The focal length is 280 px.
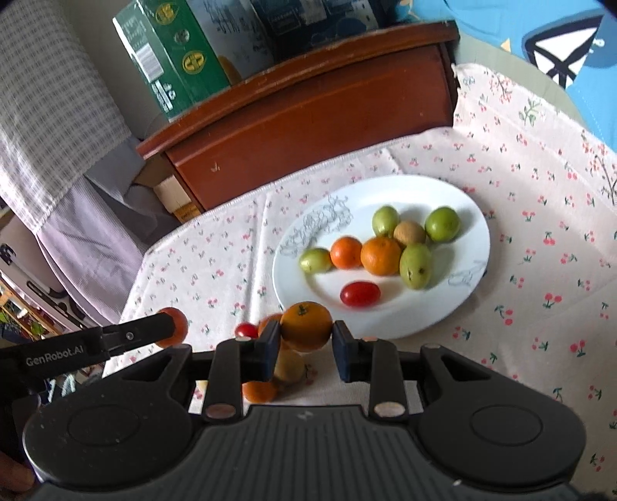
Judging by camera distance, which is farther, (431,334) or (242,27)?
(242,27)

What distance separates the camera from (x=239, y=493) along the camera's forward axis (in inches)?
1.34

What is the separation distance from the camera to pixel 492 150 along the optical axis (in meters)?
0.289

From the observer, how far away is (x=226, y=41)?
1.045 ft

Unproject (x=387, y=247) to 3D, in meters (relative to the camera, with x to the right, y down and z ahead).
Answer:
(0.066, -0.009, 0.224)

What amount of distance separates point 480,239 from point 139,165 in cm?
71.2

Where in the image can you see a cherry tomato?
[246, 330]

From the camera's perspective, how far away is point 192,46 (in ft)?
0.894

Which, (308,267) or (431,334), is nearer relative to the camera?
(431,334)

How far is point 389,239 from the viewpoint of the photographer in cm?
22.9

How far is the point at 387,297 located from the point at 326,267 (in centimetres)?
6.5

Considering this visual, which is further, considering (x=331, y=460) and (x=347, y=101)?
(x=347, y=101)

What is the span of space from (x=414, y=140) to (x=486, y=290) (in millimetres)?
266

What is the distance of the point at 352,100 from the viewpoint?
34.7cm

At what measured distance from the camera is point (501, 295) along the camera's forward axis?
181mm

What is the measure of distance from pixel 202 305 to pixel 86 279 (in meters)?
0.482

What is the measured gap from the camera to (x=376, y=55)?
0.953ft

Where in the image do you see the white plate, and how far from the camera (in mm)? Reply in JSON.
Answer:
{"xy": [440, 193], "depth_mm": 268}

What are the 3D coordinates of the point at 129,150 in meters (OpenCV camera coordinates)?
(-0.436, -0.272, 0.582)
